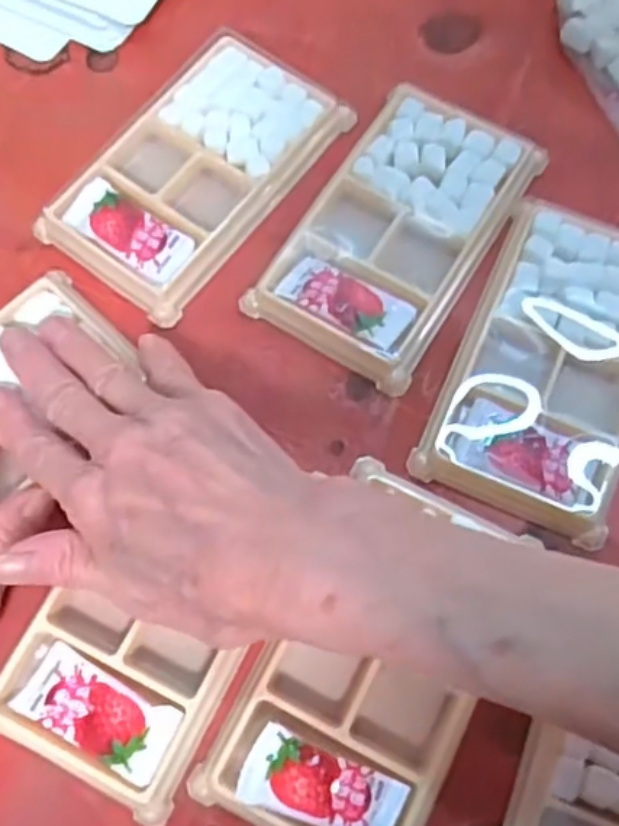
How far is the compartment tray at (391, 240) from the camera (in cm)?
35.5
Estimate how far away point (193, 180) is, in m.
0.361
